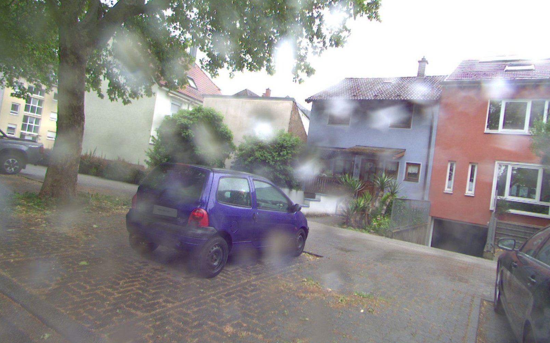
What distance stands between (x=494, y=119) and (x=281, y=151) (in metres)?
11.3

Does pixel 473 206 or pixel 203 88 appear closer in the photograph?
pixel 473 206

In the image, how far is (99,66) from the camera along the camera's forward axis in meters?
12.8

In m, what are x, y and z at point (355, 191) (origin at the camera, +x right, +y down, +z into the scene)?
(3.00, 0.69, 12.38)

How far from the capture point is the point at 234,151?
756 inches

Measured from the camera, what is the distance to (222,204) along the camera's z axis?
183 inches

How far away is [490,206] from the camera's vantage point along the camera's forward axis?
14.1m

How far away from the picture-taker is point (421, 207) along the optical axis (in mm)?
13700

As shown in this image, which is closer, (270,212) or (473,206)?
(270,212)

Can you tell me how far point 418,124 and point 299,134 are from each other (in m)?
8.35

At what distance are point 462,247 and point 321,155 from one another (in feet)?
30.1

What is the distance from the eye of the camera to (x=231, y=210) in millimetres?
4822

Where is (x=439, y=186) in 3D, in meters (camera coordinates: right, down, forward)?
(7.70, 0.66, 15.35)

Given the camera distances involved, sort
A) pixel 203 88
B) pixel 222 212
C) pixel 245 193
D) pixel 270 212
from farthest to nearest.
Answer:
pixel 203 88 → pixel 270 212 → pixel 245 193 → pixel 222 212

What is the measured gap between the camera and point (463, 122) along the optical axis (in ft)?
49.3

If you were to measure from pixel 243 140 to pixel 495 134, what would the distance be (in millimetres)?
14448

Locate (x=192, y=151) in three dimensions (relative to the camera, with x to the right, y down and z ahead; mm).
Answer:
(-4348, -988, 18257)

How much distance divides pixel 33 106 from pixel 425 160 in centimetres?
5317

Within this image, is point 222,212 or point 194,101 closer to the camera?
point 222,212

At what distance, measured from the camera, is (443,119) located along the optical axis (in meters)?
15.6

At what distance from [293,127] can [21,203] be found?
625 inches

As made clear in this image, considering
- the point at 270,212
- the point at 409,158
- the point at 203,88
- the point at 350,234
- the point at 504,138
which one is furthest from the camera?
the point at 203,88

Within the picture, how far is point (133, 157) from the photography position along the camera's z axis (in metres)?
27.3
